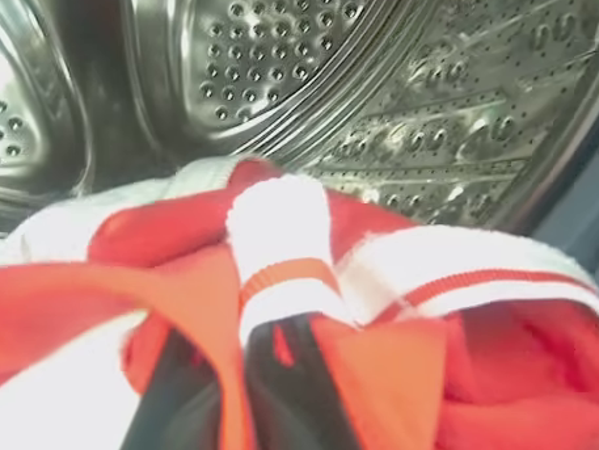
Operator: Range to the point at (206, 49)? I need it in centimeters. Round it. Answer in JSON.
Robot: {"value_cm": 44}
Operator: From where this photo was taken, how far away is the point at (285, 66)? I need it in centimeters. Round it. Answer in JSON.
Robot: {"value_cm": 45}
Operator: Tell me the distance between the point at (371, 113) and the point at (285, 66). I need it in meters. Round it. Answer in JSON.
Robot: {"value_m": 0.07}
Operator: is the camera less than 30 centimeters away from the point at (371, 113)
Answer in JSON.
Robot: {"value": false}
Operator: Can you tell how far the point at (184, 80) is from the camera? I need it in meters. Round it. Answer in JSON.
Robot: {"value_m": 0.45}
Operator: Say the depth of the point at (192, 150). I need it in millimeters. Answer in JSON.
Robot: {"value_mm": 464}
